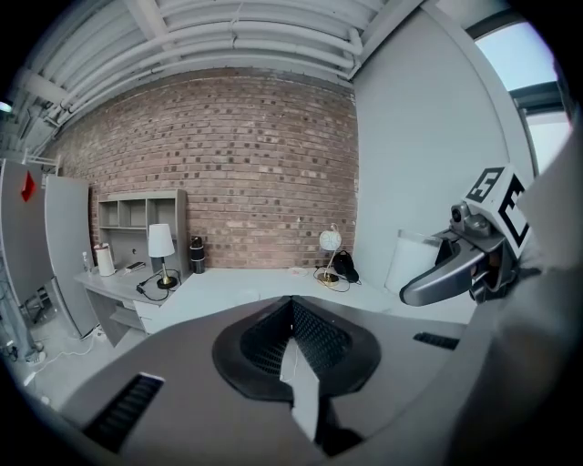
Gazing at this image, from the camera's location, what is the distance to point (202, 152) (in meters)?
0.818

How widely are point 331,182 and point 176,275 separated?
1.363m

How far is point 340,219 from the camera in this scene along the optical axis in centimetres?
111.9

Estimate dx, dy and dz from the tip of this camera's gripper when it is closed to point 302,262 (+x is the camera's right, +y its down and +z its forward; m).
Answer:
(0.090, 0.199, 0.989)

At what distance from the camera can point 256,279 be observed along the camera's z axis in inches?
33.94

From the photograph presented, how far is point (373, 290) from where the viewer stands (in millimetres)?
777

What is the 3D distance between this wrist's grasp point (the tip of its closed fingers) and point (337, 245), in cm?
72.4

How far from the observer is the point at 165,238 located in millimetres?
614

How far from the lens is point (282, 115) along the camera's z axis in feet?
2.931

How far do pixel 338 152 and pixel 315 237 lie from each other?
2.439ft

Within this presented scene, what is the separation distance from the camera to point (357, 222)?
1151 mm

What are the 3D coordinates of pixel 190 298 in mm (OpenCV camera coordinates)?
(-504, 341, 564)

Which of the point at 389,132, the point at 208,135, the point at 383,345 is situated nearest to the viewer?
the point at 383,345

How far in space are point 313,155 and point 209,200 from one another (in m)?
0.853

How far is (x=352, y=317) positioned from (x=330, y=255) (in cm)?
113.4

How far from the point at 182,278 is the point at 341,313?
1.070 m

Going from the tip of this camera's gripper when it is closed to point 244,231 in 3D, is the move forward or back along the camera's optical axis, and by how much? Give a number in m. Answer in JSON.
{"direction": "forward", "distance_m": 0.859}

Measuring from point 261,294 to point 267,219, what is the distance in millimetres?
518

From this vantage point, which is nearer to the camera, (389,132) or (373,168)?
(389,132)

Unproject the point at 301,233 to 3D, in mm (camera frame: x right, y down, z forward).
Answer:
(87, 14, 1064)

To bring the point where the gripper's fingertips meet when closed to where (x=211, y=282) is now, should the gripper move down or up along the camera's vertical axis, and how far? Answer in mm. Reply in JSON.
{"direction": "down", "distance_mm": 261}

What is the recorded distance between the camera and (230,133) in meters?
0.839

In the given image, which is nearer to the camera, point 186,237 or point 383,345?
point 383,345

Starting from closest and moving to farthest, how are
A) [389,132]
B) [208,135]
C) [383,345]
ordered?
[383,345]
[389,132]
[208,135]

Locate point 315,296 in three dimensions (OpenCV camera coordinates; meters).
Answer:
(0.139, 0.363, 0.723)

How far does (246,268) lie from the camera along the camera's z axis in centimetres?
101.0
